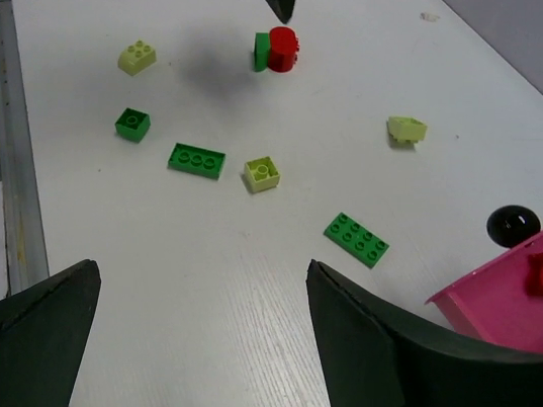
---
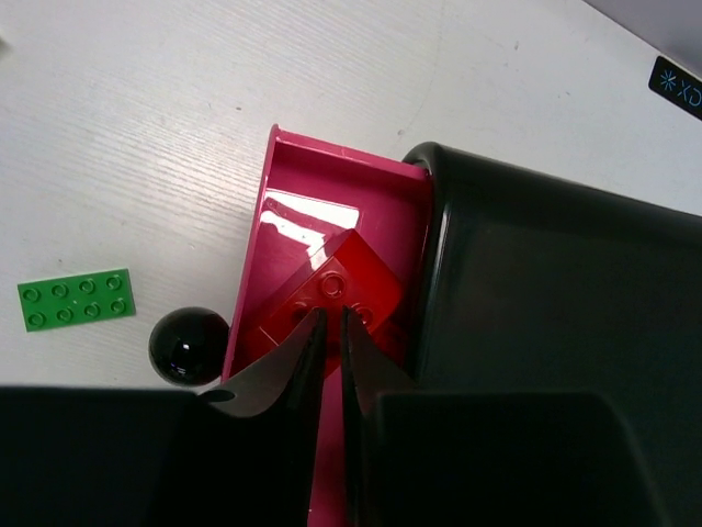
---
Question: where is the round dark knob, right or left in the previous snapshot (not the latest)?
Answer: right

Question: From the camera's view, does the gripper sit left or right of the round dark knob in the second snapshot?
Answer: right

